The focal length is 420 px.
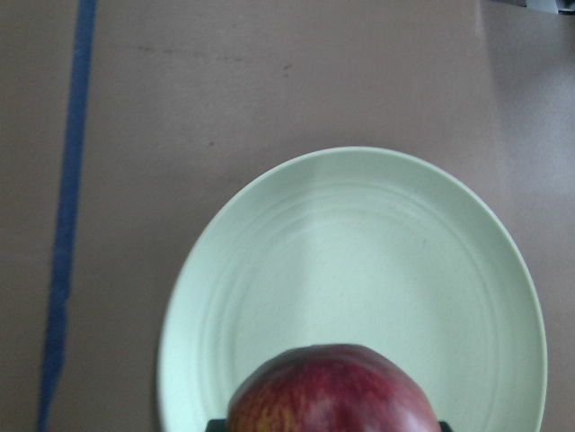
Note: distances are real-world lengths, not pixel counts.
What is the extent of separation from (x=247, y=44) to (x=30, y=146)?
0.14 meters

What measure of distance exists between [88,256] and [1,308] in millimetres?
47

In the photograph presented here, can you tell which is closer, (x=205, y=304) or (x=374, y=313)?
(x=205, y=304)

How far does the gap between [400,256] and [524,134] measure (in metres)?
0.15

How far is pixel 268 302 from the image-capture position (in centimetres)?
24.0

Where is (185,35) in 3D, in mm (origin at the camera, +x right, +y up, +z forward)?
(-66, 114, 265)

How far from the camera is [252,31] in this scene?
0.28 m

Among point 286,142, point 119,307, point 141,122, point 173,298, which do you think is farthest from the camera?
point 286,142

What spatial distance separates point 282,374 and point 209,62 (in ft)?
0.67

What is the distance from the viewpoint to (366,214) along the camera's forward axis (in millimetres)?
266

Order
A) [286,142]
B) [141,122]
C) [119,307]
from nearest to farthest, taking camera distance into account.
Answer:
[119,307] < [141,122] < [286,142]

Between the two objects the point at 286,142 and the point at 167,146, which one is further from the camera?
the point at 286,142

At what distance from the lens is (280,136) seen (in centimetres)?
26.8

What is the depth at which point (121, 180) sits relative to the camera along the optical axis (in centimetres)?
23.7

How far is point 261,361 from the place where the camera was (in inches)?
9.18

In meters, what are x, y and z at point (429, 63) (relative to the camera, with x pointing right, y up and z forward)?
(0.106, 0.114, 0.313)

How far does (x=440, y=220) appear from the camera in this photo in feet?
0.89

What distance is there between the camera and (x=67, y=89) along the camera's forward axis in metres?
0.24

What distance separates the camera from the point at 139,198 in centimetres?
23.8

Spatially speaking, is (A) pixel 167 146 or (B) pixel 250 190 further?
(A) pixel 167 146

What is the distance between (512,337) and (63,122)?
0.30 metres

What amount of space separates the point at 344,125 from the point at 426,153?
0.210 feet

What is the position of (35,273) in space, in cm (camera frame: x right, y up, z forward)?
(-13.2, -3.1, 21.7)
